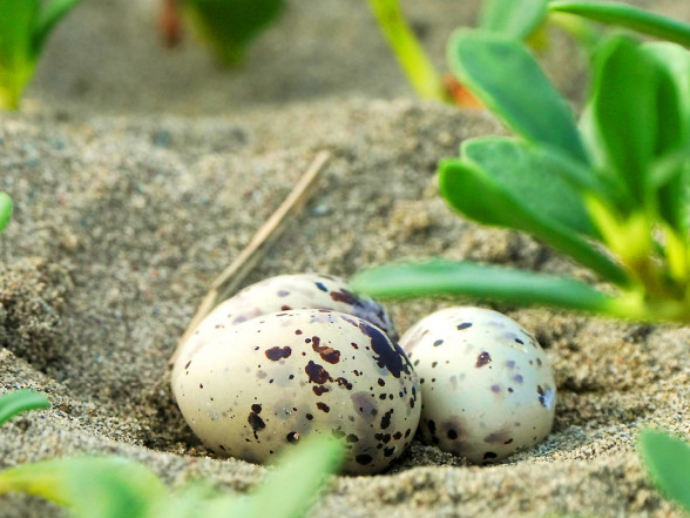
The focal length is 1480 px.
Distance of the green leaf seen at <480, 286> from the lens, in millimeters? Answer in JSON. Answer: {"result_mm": 155}
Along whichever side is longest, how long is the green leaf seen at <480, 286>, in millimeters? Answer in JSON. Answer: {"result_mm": 27}
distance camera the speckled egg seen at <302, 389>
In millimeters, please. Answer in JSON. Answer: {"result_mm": 196}
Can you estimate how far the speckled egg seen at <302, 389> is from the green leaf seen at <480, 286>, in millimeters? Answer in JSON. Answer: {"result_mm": 47}
